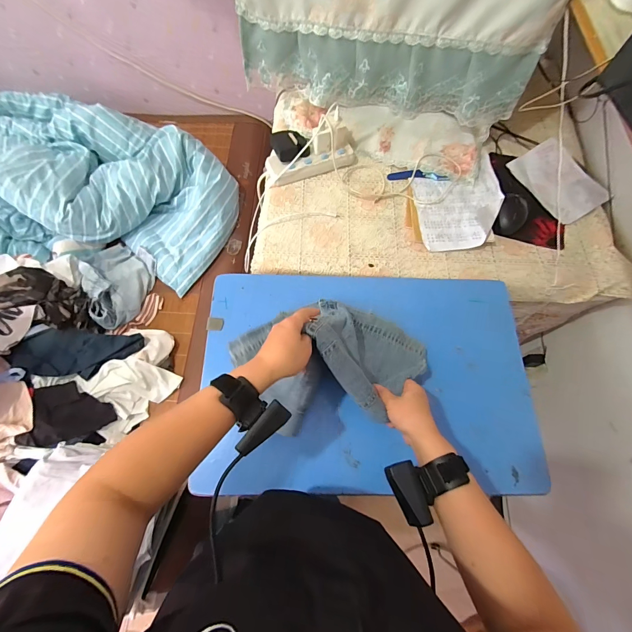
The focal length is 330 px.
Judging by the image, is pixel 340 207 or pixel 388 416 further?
pixel 340 207

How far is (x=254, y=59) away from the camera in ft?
2.553

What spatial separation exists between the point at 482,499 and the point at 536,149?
871 millimetres

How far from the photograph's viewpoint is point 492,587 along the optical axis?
31.5 cm

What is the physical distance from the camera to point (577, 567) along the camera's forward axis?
0.846 m

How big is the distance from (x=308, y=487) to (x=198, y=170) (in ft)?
3.145

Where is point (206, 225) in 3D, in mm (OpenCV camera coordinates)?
(-345, -285, 1024)

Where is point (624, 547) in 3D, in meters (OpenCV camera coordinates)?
(0.683, 0.513, 0.720)

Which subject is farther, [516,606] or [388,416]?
[388,416]

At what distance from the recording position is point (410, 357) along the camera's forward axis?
0.573 meters

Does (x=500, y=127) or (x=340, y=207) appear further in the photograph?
(x=500, y=127)

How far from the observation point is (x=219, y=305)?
63.0 cm

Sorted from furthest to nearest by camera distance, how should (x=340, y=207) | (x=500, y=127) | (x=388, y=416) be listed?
1. (x=500, y=127)
2. (x=340, y=207)
3. (x=388, y=416)

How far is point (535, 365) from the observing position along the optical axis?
39.25 inches

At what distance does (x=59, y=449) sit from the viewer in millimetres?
649

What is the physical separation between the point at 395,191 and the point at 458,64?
0.909ft

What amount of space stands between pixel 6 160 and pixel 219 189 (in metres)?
0.577

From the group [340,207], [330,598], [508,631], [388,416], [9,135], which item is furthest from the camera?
[9,135]

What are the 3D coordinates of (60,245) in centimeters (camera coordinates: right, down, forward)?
(-75.6, -20.8, 96.3)

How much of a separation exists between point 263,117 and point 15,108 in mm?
818

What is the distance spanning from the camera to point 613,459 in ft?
2.462

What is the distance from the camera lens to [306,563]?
0.246m

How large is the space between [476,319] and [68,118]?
1.300m
